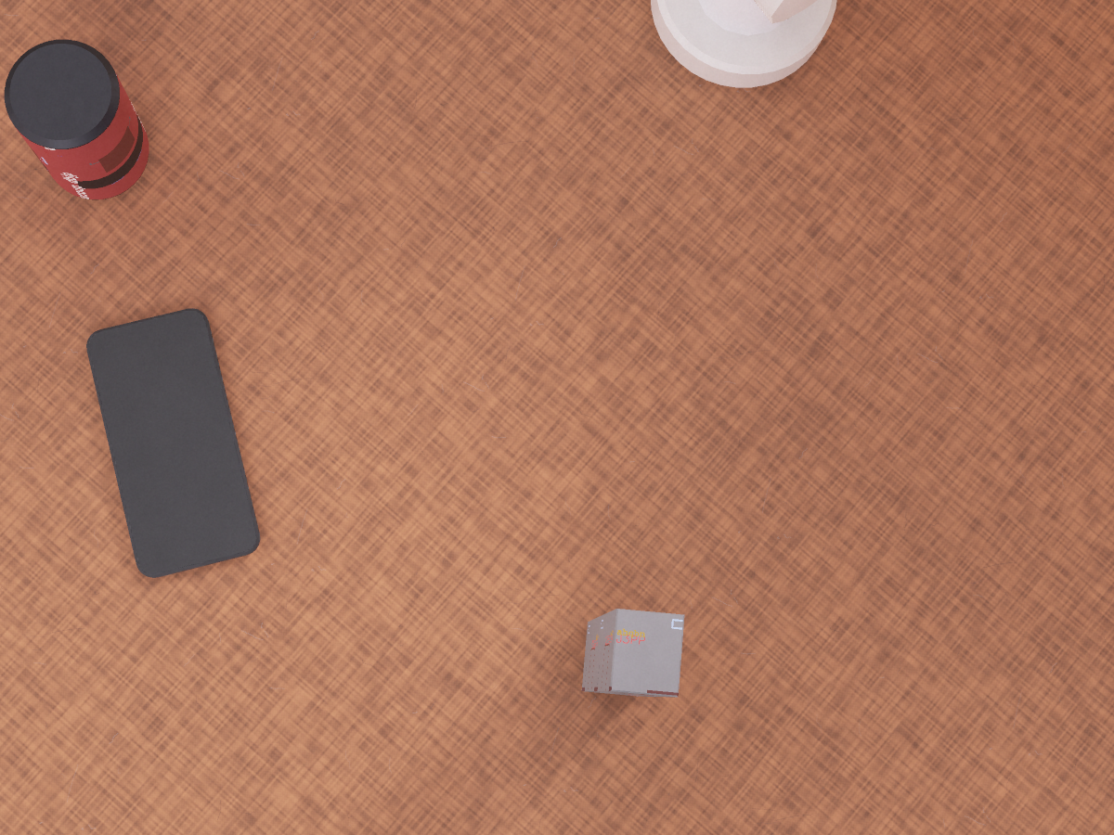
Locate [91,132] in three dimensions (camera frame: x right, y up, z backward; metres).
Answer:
(-0.269, 0.165, -1.086)

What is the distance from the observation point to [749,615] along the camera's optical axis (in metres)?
1.192

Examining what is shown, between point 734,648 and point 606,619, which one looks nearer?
point 606,619

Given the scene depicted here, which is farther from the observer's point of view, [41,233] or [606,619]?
[41,233]

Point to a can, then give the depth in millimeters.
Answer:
(77,119), 1086 millimeters

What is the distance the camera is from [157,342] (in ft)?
3.886

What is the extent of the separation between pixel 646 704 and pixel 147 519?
0.332 m

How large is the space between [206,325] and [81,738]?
26.7 centimetres

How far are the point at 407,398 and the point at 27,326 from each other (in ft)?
0.799

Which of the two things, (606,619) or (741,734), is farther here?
(741,734)

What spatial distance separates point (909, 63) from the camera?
125.2 centimetres

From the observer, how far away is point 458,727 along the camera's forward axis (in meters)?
1.170

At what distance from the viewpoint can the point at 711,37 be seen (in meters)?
1.209

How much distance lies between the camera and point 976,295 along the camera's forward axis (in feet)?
4.040

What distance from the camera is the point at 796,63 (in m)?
1.219

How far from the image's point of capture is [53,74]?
108.9cm

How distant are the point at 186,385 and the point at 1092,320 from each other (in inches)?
23.12

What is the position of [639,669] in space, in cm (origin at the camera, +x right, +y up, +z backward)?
(4.3, -13.2, -98.8)
